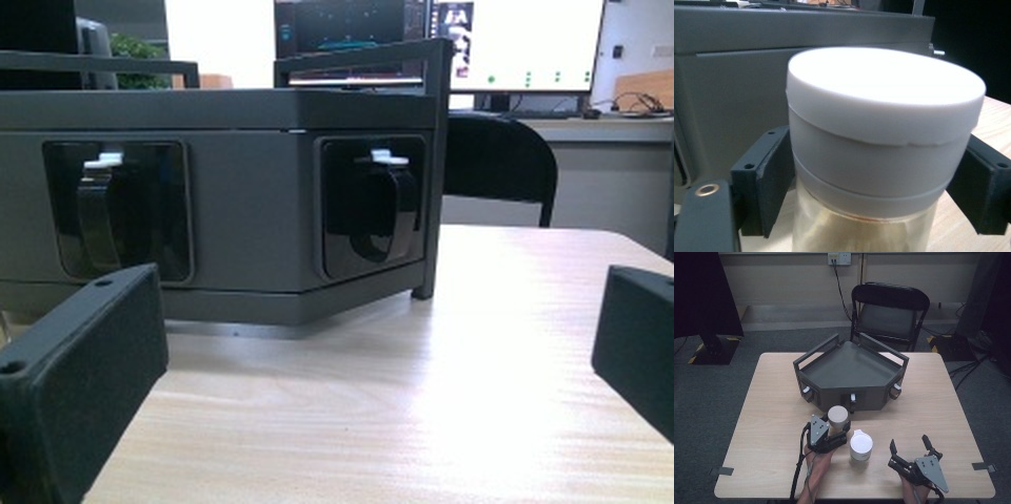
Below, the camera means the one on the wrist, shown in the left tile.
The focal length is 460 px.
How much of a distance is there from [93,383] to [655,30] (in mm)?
4691

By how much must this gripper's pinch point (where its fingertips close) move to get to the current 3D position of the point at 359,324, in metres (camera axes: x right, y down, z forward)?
(0.006, 0.037, 0.178)

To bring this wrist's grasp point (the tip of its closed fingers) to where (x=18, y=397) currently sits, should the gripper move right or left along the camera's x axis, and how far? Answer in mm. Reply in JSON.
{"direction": "left", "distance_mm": 49}

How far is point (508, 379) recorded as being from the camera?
0.230 meters

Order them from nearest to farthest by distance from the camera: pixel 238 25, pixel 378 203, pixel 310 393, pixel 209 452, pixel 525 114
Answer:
pixel 209 452, pixel 310 393, pixel 378 203, pixel 525 114, pixel 238 25

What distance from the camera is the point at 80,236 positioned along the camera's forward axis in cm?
25.8

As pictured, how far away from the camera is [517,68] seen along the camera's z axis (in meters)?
1.712

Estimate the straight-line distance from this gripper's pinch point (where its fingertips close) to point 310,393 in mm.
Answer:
118

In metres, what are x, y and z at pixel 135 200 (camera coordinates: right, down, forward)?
(-0.109, -0.028, 0.246)

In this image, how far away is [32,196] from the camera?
256 millimetres

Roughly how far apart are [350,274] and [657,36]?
451.9 cm

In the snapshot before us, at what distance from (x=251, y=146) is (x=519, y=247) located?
366 millimetres

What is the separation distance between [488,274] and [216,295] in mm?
247

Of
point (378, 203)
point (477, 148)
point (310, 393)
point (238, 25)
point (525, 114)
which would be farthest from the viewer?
point (238, 25)

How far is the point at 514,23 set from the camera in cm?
167.4

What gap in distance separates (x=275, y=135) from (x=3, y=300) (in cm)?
20.0

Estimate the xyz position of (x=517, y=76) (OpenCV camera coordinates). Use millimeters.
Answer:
(679, -663, 1721)

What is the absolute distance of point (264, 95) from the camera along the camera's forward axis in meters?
0.227

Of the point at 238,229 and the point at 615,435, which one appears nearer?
the point at 615,435

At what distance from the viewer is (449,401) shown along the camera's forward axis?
0.209m

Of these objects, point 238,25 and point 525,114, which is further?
point 238,25

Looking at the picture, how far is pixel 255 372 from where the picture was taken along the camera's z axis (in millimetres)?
230

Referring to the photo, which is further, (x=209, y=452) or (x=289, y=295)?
(x=289, y=295)

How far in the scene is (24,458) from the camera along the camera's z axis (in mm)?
59

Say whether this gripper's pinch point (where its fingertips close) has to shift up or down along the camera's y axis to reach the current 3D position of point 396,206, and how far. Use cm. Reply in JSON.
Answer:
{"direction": "up", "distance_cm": 3.3}

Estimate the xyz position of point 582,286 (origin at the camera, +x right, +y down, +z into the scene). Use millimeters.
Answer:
(200, 28, 372)

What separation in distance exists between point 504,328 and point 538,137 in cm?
68.6
